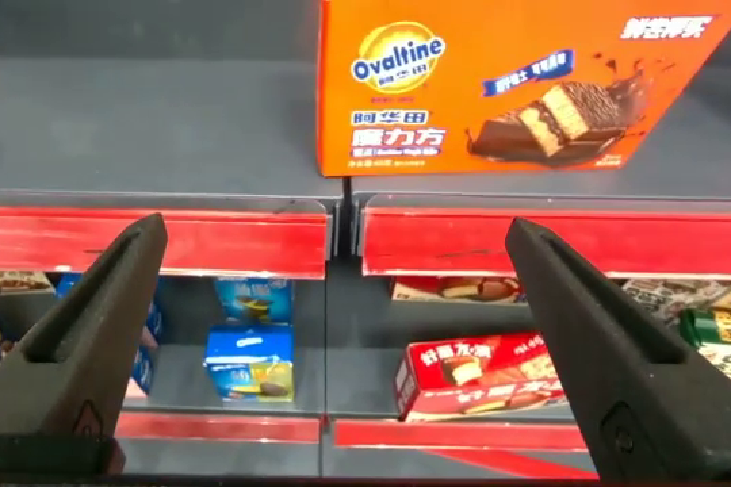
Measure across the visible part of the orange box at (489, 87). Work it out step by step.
Actual size: about 17.2 cm
Edge pixels: (321, 87), (682, 87)
Size in the image = 682 - 321 = 361 px
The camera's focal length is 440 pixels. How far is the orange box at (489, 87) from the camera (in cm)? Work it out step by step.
Depth = focal length * actual size / size in the image = 440 * 17.2 / 361 = 21.0 cm
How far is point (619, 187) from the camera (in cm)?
24.3
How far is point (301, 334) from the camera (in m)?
0.651
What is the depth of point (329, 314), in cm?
66.9
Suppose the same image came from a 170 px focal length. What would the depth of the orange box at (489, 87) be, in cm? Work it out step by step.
Depth = focal length * actual size / size in the image = 170 * 17.2 / 361 = 8.1 cm
